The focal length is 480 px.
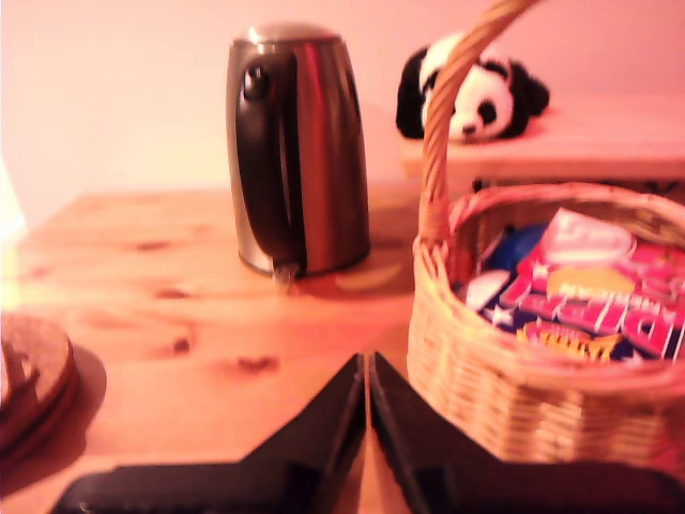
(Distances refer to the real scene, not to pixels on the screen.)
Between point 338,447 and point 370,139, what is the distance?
64.3 cm

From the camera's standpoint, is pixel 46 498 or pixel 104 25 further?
pixel 104 25

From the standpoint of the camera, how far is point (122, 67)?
24.76 inches

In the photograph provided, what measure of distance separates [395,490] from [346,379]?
2.8 centimetres

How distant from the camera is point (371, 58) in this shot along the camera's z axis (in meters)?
0.649

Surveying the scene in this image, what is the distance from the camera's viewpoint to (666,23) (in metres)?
0.660

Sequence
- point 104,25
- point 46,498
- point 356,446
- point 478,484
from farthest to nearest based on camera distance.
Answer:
point 104,25 > point 46,498 > point 356,446 > point 478,484

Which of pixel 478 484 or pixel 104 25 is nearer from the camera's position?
pixel 478 484

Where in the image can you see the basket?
(502, 375)

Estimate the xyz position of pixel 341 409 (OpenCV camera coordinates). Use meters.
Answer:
(-0.003, 0.029, 0.099)

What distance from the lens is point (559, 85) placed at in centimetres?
68.3

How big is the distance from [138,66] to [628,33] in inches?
25.85

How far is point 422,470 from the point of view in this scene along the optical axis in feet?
0.238

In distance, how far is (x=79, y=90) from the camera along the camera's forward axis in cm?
63.5

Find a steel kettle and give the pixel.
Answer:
(294, 150)

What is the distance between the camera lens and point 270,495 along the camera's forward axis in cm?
5.4

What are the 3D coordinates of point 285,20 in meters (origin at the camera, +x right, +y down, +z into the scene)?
(-0.089, -0.316, 0.624)

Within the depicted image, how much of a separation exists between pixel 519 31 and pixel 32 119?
2.159 feet

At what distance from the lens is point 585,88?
27.08 inches
